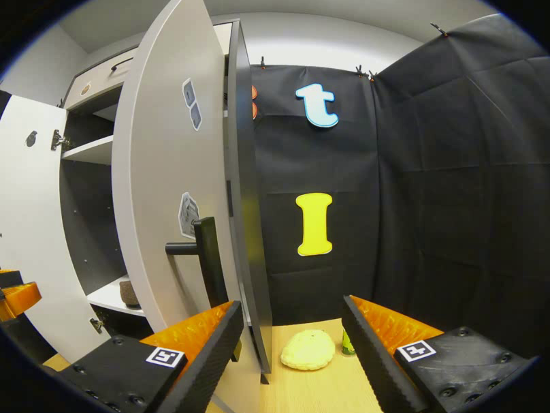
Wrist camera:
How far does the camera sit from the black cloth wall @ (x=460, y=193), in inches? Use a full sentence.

From the lens, the black cloth wall @ (x=460, y=193) is about 20.9 in away.

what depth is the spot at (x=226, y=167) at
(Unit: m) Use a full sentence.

In this image, the depth of the spot at (x=226, y=167) is roughly 0.347 m.

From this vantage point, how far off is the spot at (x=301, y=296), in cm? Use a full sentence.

The z-distance from the camera to the spot at (x=301, y=296) is 98.0 cm.

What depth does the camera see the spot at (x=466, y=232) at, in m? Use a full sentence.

From the lens, the spot at (x=466, y=232) is about 0.509 m away.

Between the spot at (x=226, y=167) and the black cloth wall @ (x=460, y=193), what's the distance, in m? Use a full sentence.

The distance of the spot at (x=226, y=167) from the black cloth wall @ (x=460, y=193) is about 0.719 m.

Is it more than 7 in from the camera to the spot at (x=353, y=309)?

Nope

